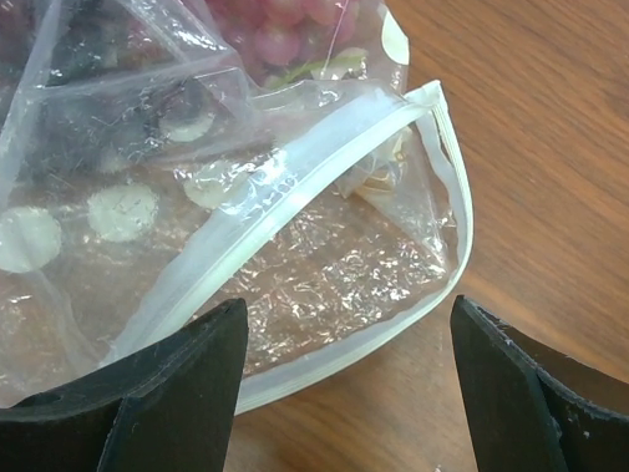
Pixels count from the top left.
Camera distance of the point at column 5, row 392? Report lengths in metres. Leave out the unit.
0.206

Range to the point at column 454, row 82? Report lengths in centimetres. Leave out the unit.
24.7

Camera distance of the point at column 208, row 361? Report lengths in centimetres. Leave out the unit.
11.2

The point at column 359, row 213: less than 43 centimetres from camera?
yes

